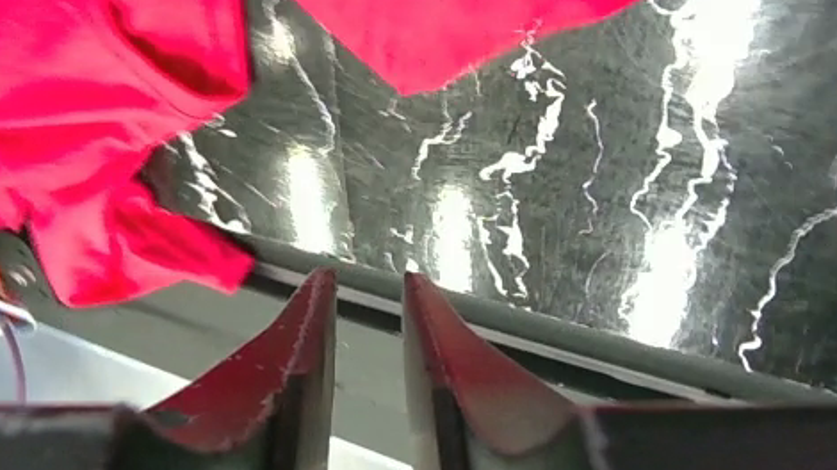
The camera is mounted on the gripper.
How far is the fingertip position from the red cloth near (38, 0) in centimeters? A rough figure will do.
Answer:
about 22 centimetres
